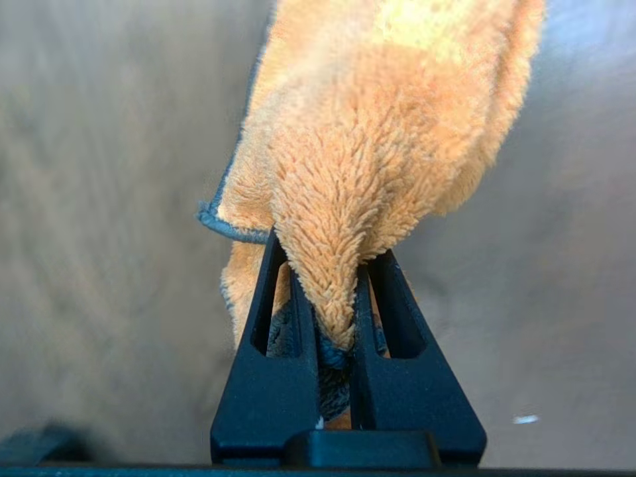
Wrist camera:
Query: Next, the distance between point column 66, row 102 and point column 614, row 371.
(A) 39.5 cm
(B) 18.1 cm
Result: A
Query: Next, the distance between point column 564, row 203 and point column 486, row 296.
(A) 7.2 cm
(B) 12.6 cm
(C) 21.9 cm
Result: A
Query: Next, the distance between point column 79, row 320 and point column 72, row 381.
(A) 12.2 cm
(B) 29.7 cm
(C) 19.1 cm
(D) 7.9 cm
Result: D
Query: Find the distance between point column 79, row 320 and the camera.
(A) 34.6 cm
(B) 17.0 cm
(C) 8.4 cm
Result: A
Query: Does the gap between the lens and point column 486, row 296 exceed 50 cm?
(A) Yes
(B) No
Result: B
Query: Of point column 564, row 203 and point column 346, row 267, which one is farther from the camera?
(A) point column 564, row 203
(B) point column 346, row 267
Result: A
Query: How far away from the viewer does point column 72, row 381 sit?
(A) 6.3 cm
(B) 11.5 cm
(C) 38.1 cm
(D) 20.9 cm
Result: C
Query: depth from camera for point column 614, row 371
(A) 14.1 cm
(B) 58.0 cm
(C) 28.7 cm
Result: C
